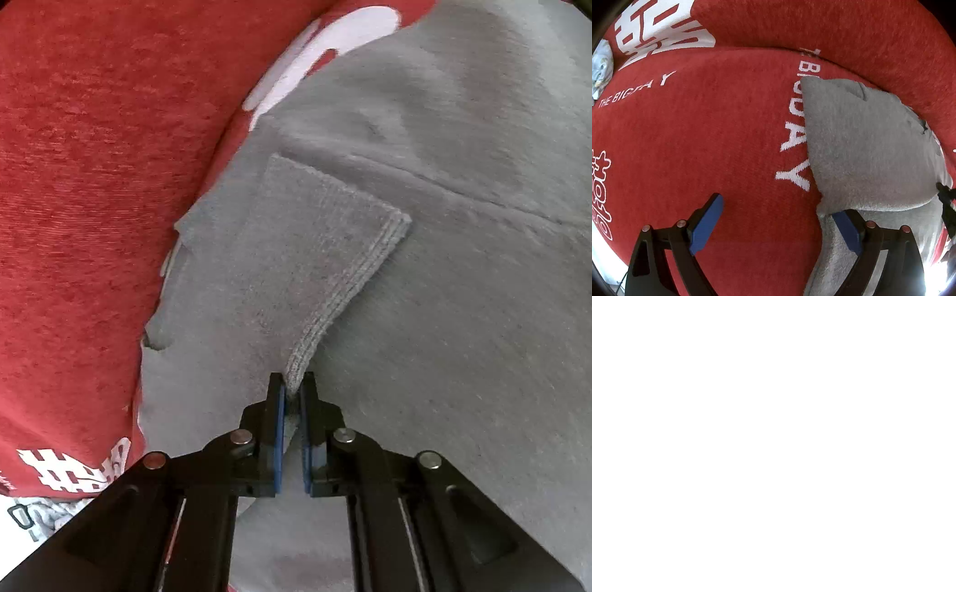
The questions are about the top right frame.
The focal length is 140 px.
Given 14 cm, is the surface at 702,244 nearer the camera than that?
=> Yes
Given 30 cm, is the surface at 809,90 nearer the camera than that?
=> Yes
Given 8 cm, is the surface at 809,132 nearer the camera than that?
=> No
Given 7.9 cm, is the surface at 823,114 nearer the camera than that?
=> No
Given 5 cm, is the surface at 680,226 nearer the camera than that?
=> No
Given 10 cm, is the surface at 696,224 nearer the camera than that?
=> Yes
